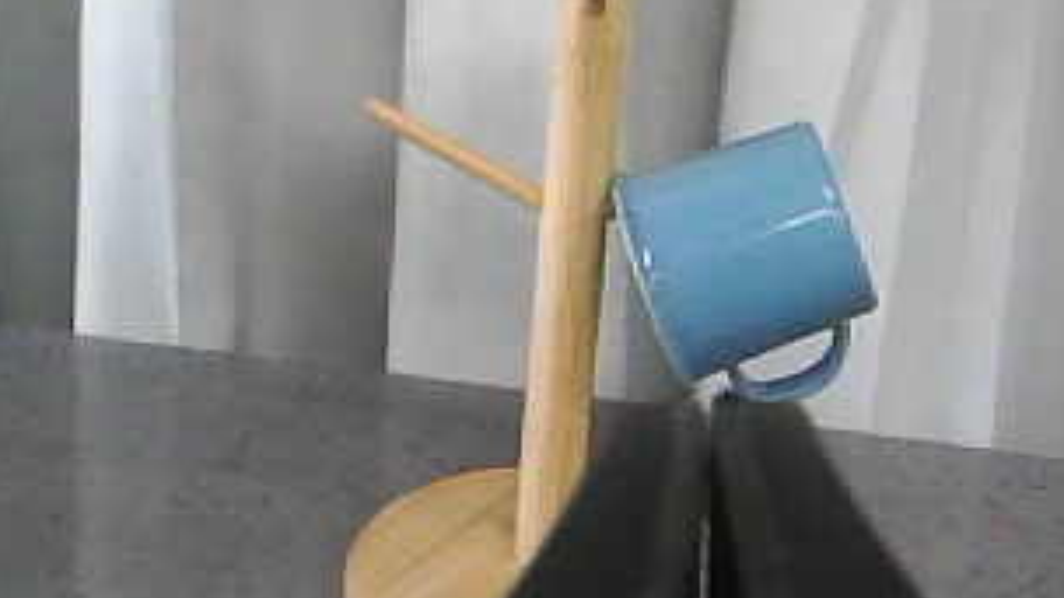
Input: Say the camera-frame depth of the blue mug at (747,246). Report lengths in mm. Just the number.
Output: 524
